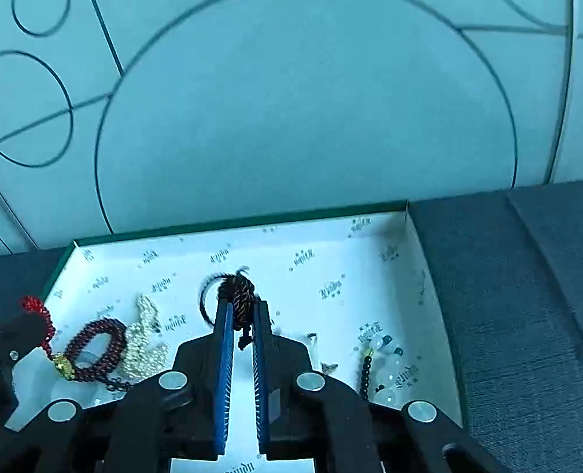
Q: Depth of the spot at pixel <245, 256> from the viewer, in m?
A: about 0.314 m
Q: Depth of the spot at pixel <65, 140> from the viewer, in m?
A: about 0.320 m
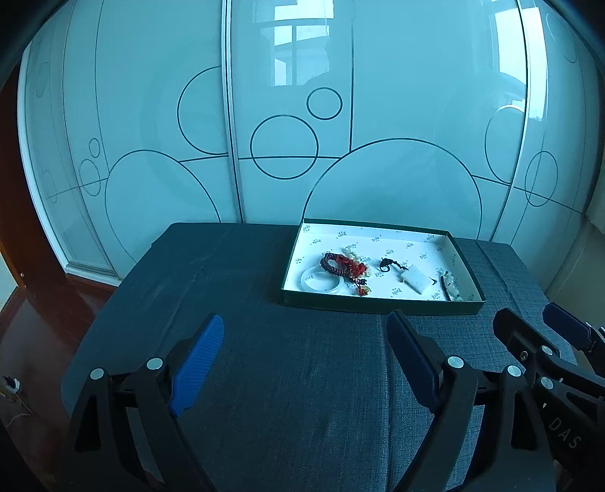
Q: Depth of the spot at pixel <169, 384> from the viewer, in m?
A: about 0.061 m
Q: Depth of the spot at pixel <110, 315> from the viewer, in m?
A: about 0.305 m
